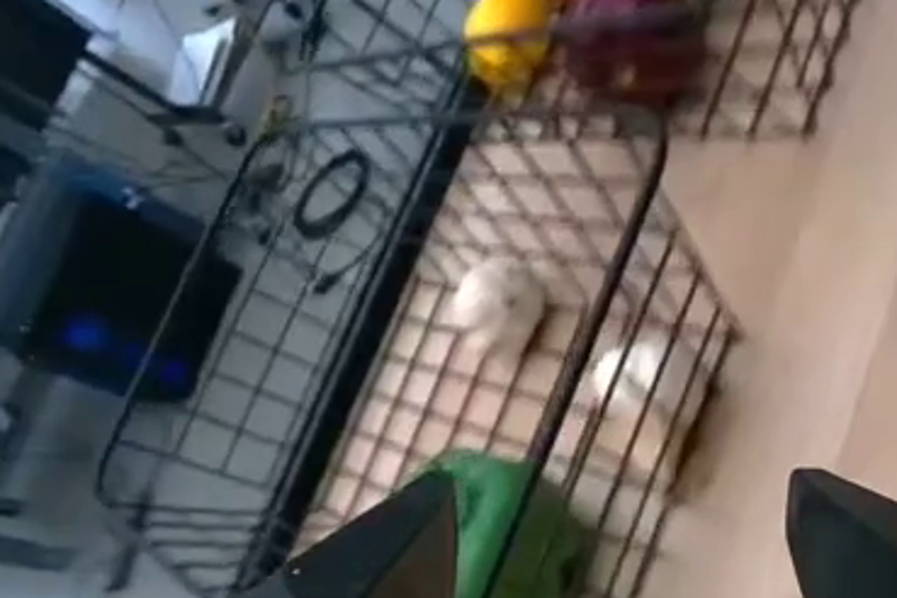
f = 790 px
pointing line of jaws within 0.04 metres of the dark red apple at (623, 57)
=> No
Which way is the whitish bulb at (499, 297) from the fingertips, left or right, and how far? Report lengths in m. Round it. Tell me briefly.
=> Maybe 0.03 metres left.
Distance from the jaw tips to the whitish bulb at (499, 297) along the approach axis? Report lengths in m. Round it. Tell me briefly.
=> 0.29 metres.
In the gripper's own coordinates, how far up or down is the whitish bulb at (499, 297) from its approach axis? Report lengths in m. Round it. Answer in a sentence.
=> The gripper should go 0.04 metres down.
